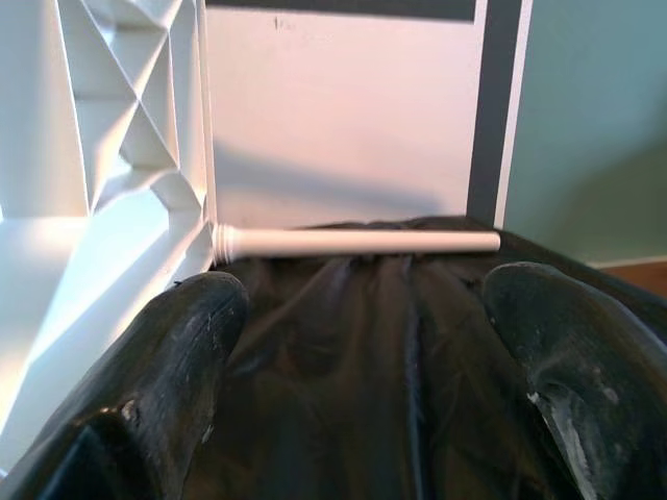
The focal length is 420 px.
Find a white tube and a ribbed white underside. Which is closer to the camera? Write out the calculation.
White tube: pixel (355, 243), depth ≈ 50.2 cm
Ribbed white underside: pixel (115, 116), depth ≈ 24.5 cm
Depths: 24.5 < 50.2
Answer: ribbed white underside
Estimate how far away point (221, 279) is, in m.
0.089
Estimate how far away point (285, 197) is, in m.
0.768
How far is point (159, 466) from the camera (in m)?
0.062
